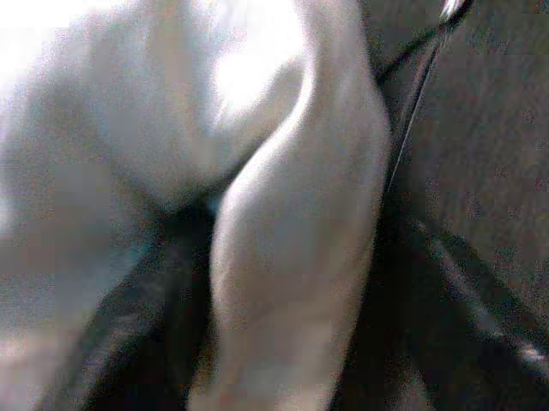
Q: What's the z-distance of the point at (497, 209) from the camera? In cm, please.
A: 9.1 centimeters
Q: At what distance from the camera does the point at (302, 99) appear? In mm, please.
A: 68 millimeters
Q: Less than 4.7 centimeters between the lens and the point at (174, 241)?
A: no
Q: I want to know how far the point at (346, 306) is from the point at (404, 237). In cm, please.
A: 2.2 centimeters
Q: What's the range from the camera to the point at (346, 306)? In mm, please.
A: 84 millimeters
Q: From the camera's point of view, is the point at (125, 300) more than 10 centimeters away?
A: no
